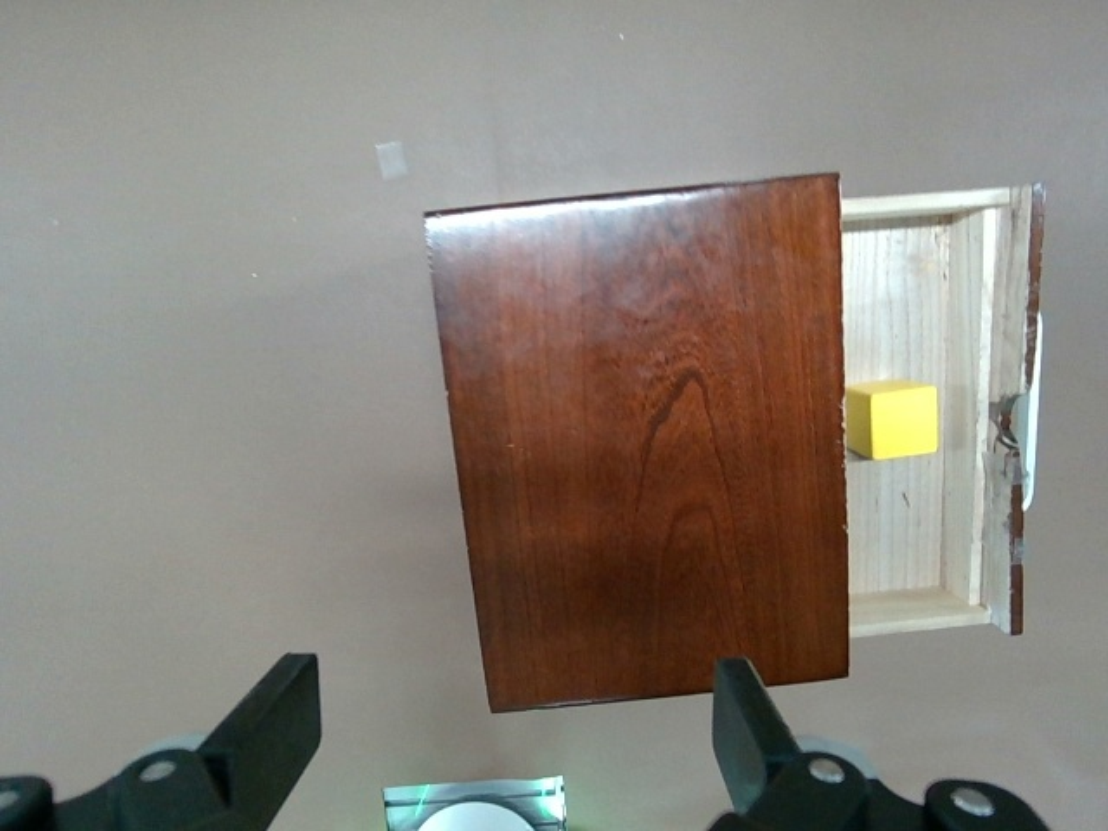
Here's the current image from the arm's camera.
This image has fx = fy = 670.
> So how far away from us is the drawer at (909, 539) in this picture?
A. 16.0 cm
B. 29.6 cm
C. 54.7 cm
C
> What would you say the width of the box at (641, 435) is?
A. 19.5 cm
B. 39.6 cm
B
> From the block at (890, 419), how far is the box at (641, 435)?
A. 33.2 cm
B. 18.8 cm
B
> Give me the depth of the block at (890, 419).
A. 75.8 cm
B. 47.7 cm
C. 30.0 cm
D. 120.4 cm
B
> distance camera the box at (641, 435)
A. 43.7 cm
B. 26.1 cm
A
